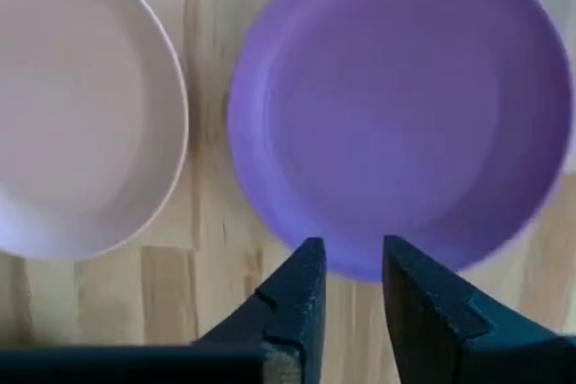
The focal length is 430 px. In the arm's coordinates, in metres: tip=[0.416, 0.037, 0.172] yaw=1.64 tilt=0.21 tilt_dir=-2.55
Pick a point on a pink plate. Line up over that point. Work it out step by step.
Pink plate: pixel (34, 101)
Where the gripper would land: (358, 163)
Offset right in the picture: about -0.215 m
Offset up in the picture: about 0.040 m
Picture right, in the arm's axes = (cos(yaw), sin(yaw)) = (cos(1.64), sin(1.64)) = (-0.069, 0.998)
Picture up, in the arm's axes = (-sin(yaw), cos(yaw)) = (-0.998, -0.069)
Move = offset right * picture right + offset up * picture up = -0.215 * (-0.069, 0.998) + 0.040 * (-0.998, -0.069) = (-0.025, -0.217) m
Goal = tip + move = (0.416, 0.037) + (-0.025, -0.217) = (0.391, -0.180) m
Length of the move = sqrt((-0.025)^2 + (-0.217)^2) = 0.218 m
Lined up before moving (within 0.02 m)? 0.218 >= 0.02, so no
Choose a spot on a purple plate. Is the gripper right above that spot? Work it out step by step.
Purple plate: pixel (402, 101)
Where the gripper would land: (358, 163)
Offset right in the picture: about 0.026 m
Offset up in the picture: about 0.039 m
Picture right, in the arm's axes = (cos(yaw), sin(yaw)) = (cos(1.64), sin(1.64)) = (-0.069, 0.998)
Picture up, in the arm's axes = (-sin(yaw), cos(yaw)) = (-0.998, -0.069)
Move = offset right * picture right + offset up * picture up = 0.026 * (-0.069, 0.998) + 0.039 * (-0.998, -0.069) = (-0.041, 0.023) m
Goal = tip + move = (0.416, 0.037) + (-0.041, 0.023) = (0.375, 0.060) m
Length of the move = sqrt((-0.041)^2 + 0.023^2) = 0.047 m
Lined up (within 0.02 m)? 0.047 >= 0.02, so no
